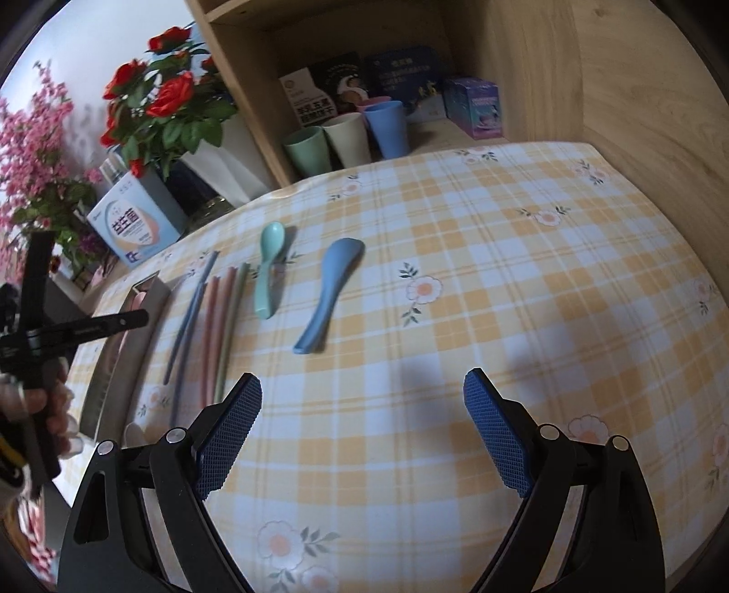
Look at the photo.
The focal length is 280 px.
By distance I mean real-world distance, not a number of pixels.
What is the direct line distance between the spot at (x=159, y=244) and the spot at (x=433, y=189)?
Answer:
Roughly 688 millimeters.
I'd like the distance from the camera to the spot at (x=159, y=244).
Answer:
Roughly 607 millimeters.
What is the depth value of the spot at (x=440, y=201)?
Answer:
Roughly 311 millimeters.
In the actual world, the spot at (x=305, y=151) is how far from the spot at (x=406, y=401)?
Answer:
Roughly 410 millimeters.
Where along the depth axis is the spot at (x=522, y=192), counting from the camera?
Answer:
Roughly 281 millimeters.
Ranking the spot at (x=305, y=151) and the spot at (x=412, y=135) by distance from the camera, which comes out farther?
Answer:
The spot at (x=412, y=135).
